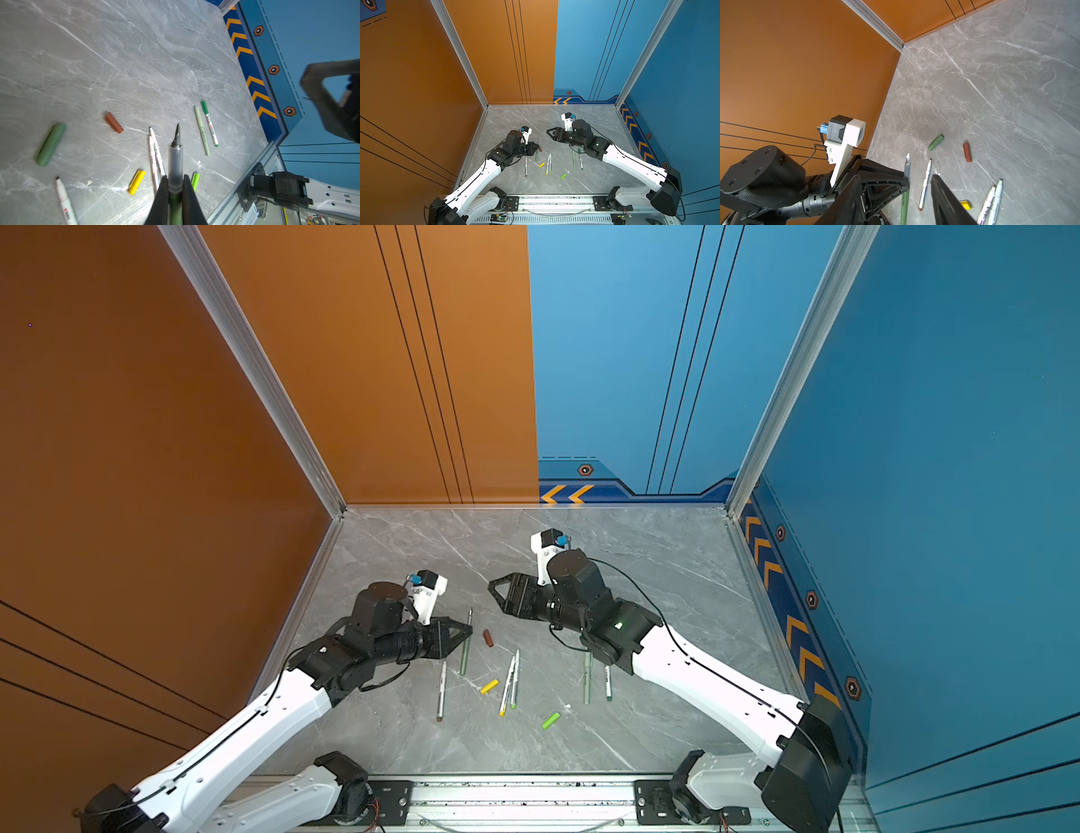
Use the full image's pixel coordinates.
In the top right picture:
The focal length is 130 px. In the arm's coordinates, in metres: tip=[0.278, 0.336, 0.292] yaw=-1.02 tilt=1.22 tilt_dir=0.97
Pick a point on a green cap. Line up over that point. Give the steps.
Green cap: pixel (936, 142)
Spot straight below the gripper: (995, 188)
Gap right in the picture ≈ -0.107 m
Gap up in the picture ≈ 0.112 m
Picture right, in the arm's axes = (cos(yaw), sin(yaw)) = (cos(-1.02), sin(-1.02)) = (0.523, -0.852)
Picture up, in the arm's axes = (-sin(yaw), cos(yaw)) = (0.852, 0.523)
Move = gap right · picture right + gap up · picture up = -0.107 · (0.523, -0.852) + 0.112 · (0.852, 0.523) = (0.039, 0.150) m
New position = tip + move = (0.278, 0.336) + (0.039, 0.150) = (0.317, 0.486) m
Distance to move = √(0.039² + 0.150²) = 0.155 m
Lined up already (within 0.02 m)? 0.155 ≥ 0.02, so no
